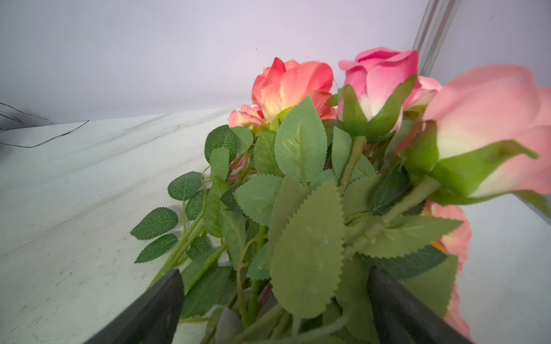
From the end effector fingertips to the pink flowers near <379, 78> it is 123 millimetres.
